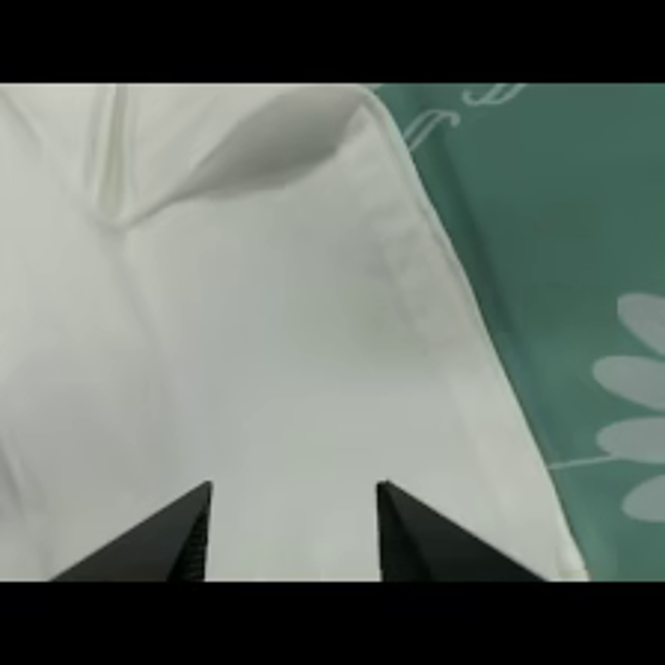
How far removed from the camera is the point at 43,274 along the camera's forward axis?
0.374 metres

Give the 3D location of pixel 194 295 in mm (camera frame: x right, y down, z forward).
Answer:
(-42, -33, 303)

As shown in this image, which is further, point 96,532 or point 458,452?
point 96,532

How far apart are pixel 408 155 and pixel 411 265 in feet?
0.119

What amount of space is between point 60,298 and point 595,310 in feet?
0.896

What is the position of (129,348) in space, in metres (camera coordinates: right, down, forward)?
(-0.081, -0.010, 0.344)

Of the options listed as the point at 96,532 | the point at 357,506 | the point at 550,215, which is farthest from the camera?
the point at 96,532

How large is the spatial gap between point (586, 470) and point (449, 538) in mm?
85

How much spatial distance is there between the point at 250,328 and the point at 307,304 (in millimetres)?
32

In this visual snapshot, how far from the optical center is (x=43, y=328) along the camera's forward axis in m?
0.386

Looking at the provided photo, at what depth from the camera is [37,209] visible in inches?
14.20

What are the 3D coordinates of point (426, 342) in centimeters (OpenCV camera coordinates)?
(4.8, -0.9, 23.9)

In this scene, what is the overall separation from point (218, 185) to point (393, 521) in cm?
16.4

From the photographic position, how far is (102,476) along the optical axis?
0.384 meters

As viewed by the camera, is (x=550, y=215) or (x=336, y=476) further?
(x=336, y=476)

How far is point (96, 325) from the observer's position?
0.357 metres

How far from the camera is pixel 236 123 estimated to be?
26.4 centimetres

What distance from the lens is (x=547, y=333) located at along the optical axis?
21.1 cm

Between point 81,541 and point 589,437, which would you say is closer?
point 589,437

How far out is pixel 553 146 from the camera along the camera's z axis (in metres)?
0.195

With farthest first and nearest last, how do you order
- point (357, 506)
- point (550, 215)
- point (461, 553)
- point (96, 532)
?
point (96, 532)
point (357, 506)
point (550, 215)
point (461, 553)

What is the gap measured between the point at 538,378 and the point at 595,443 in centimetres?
2.6

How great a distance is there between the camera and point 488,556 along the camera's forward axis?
143 millimetres
